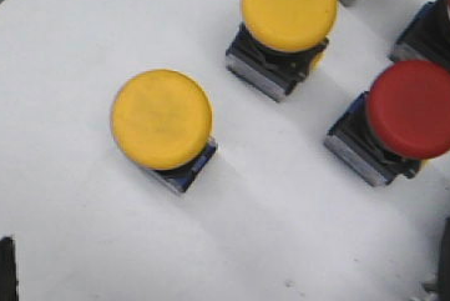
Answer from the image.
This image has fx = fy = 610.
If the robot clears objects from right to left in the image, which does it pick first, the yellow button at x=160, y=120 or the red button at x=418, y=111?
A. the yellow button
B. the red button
B. the red button

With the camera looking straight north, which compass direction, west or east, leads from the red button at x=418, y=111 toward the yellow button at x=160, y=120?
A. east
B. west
B. west

